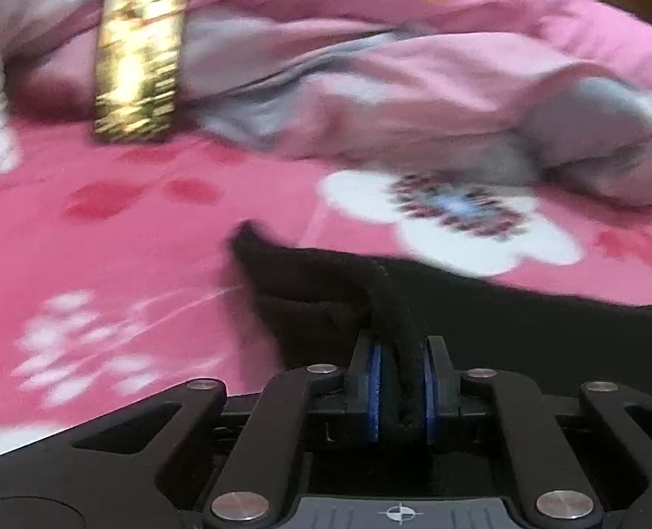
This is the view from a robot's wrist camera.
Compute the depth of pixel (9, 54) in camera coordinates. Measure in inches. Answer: around 17.1 in
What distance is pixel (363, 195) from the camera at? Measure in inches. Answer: around 18.4 in
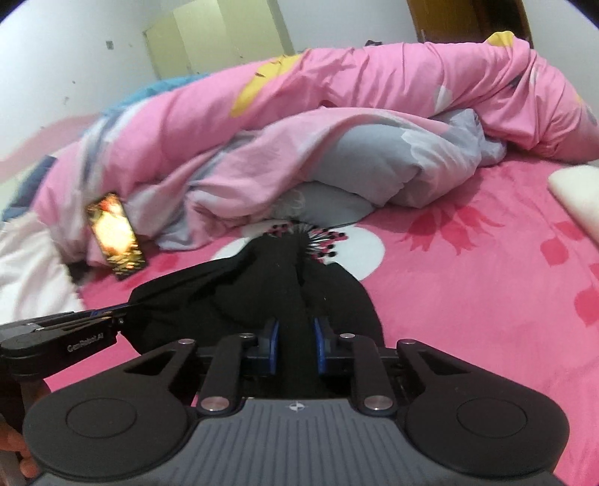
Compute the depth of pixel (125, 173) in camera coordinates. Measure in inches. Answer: around 15.2 in
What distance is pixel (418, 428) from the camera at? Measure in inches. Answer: around 1.7 in
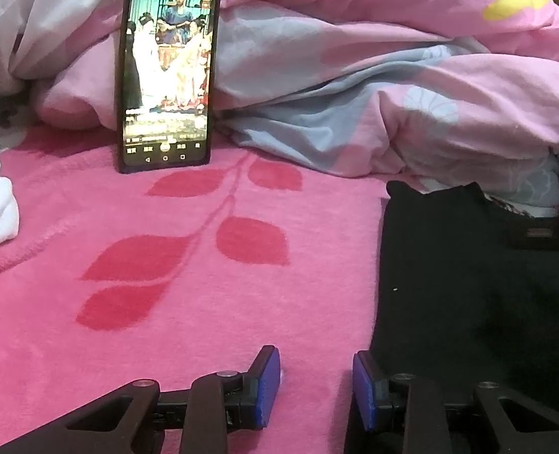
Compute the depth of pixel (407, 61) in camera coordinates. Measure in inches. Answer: around 11.8 in
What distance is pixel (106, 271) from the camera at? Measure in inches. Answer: around 6.9 in
